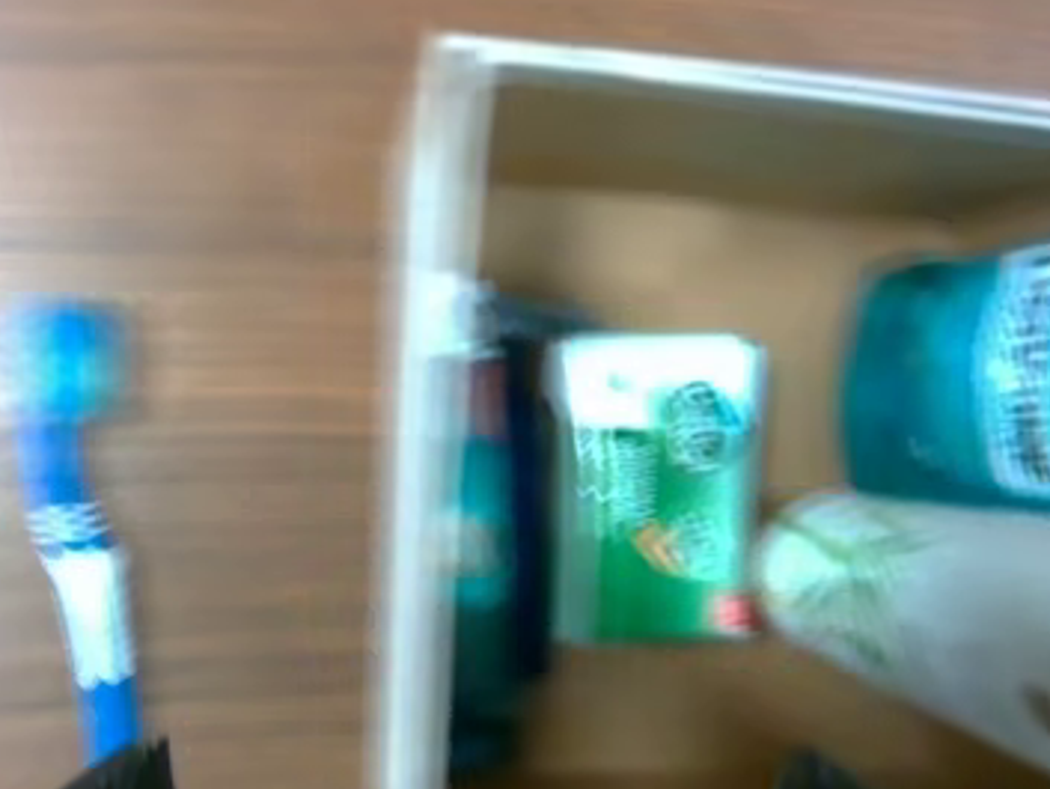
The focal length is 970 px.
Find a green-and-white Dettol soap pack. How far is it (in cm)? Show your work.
Pixel: (649, 391)
Endpoints: (654, 334), (654, 641)
Size in the image = 641 - 334 = 307 px
Actual size ≈ 9.0 cm
Depth = focal length · actual size / size in the image = 970 · 9.0 / 307 = 28.4 cm
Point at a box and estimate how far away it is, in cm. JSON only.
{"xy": [670, 192], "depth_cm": 29.6}
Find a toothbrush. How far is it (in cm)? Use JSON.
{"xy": [63, 370], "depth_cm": 27.2}
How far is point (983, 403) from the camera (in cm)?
23.9
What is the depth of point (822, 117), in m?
0.21
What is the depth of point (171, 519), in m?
0.28
